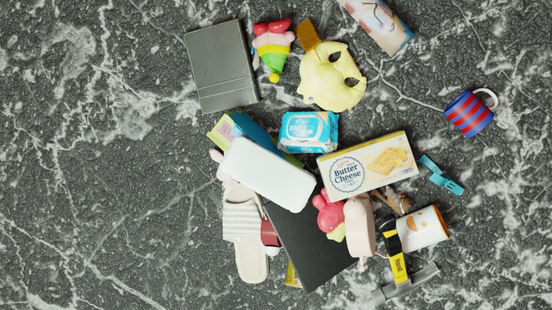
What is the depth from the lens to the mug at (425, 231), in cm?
105.5
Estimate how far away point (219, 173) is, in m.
1.14
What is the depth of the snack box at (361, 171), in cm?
103.8
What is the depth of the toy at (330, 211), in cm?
108.0
